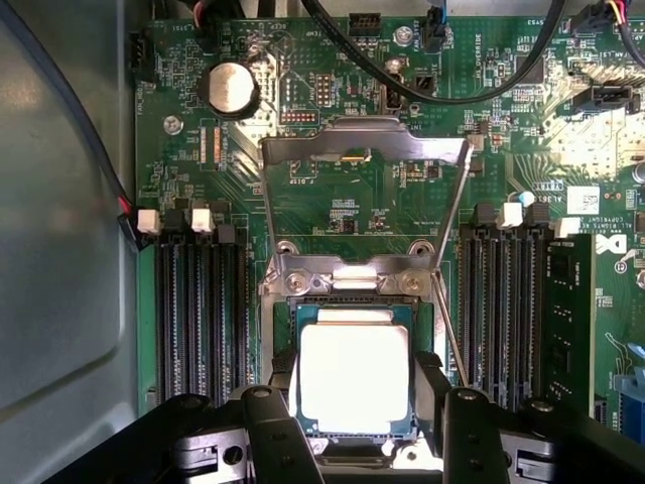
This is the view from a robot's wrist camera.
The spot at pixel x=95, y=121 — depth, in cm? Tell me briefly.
14.0 centimeters.
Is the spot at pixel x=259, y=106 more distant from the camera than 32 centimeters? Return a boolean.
False
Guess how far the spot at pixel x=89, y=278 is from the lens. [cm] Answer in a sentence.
It's about 13.7 centimeters away.
